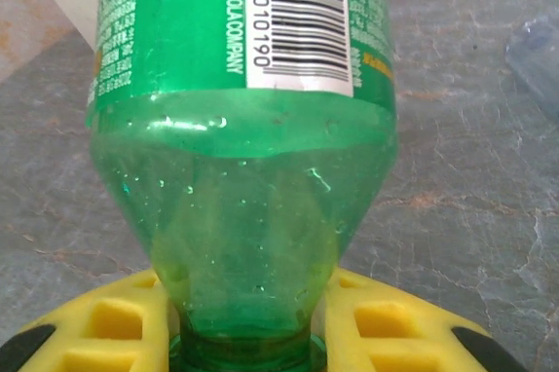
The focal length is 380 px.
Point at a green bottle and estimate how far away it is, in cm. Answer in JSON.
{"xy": [242, 118], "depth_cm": 5.4}
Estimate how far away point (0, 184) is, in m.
0.370
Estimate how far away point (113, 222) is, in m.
0.301
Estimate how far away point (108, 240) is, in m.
0.291
